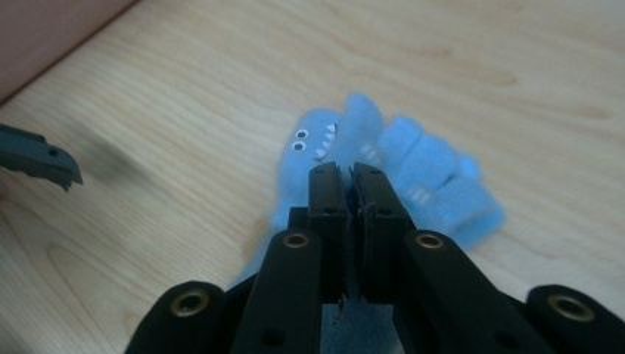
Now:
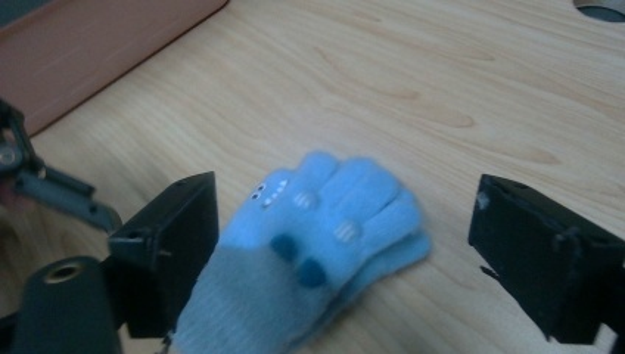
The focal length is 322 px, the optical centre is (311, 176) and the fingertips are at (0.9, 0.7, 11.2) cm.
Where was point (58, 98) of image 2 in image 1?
[2, 73]
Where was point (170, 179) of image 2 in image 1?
[178, 166]
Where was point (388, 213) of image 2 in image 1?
[456, 185]
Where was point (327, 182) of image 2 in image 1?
[381, 139]
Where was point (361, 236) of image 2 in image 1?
[438, 203]
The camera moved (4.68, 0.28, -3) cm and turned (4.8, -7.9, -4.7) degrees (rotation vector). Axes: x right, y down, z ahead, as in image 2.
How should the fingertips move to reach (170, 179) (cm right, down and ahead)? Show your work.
Same point in image 1: (178, 166)
Lens distortion: small
Corrected for the turn = (178, 166) rotated by (-4.8, 7.9, 4.7) degrees = (228, 184)
Shift in x = 228 − 170 = 58 px
Pixels from centre = 228 − 311 = -83 px
Depth = (focal length × move right − pixels from centre × move ahead) ÷ shift = (322 × 4.68 − (-83) × (-3)) ÷ 58 = (1506.96 − 249) ÷ 58 = 1257.96 ÷ 58 = 21.7 cm
Right of the camera = (x − centre x) × depth ÷ focal length = (170 − 311) × 21.7 ÷ 322 = -9.5 cm
Down from the camera = (y − centre y) × depth ÷ focal length = (179 − 176) × 21.7 ÷ 322 = 0.2 cm
From the fingertips = (right, down, depth) − fingertips = (-9.5, 0.2, 21.7) − (0.9, 0.7, 11.2) = (-10.4, -0.5, 10.5) cm
If I closed now, would that point be between the fingertips? no
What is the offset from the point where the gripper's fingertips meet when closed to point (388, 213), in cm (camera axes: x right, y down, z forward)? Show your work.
Same point in image 1: (456, 185)
Lens distortion: small
Corrected for the turn = (456, 185) rotated by (-4.8, 7.9, 4.7) degrees = (512, 229)
Shift in x = 512 − 388 = 124 px
Pixels from centre = 512 − 311 = 201 px
Depth = (focal length × move right − pixels from centre × move ahead) ÷ shift = (322 × 4.68 − 201 × (-3)) ÷ 124 = (1506.96 − (-603)) ÷ 124 = 2109.96 ÷ 124 = 17.0 cm
Right of the camera = (x − centre x) × depth ÷ focal length = (388 − 311) × 17.0 ÷ 322 = 4.1 cm
Down from the camera = (y − centre y) × depth ÷ focal length = (213 − 176) × 17.0 ÷ 322 = 2.0 cm
From the fingertips = (right, down, depth) − fingertips = (4.1, 2.0, 17.0) − (0.9, 0.7, 11.2) = (3.2, 1.3, 5.8) cm
If I closed now, would that point be between the fingertips? no
